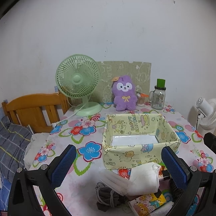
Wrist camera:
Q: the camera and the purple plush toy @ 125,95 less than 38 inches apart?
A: Yes.
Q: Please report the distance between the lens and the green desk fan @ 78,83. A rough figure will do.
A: It's about 44 centimeters away.
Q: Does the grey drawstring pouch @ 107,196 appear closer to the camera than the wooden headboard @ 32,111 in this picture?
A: Yes.
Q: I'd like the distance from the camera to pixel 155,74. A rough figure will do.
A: I'd say 62 centimeters.
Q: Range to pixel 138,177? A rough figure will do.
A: Roughly 19 centimeters from the viewpoint.
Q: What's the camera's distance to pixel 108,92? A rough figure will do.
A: It's about 69 centimeters away.
